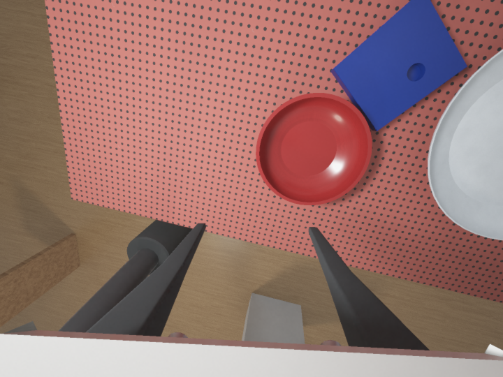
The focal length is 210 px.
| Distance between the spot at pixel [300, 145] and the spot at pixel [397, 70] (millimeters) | 143 millimetres |
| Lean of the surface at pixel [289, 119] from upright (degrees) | 60° |
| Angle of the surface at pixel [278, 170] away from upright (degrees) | 59° |
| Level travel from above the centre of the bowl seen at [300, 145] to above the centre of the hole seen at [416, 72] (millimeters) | 152 millimetres |
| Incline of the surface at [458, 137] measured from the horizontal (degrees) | 0° |
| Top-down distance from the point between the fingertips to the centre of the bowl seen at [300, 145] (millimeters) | 56 millimetres |
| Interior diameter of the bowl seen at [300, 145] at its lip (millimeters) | 141 millimetres |
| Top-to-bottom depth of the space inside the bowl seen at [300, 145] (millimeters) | 35 millimetres |
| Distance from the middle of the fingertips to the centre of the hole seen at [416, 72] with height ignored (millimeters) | 204 millimetres |
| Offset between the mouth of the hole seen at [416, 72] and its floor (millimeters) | 10 millimetres |
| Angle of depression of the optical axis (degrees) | 69° |
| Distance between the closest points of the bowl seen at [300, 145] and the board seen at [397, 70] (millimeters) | 13 millimetres |
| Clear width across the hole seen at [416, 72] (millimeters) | 20 millimetres |
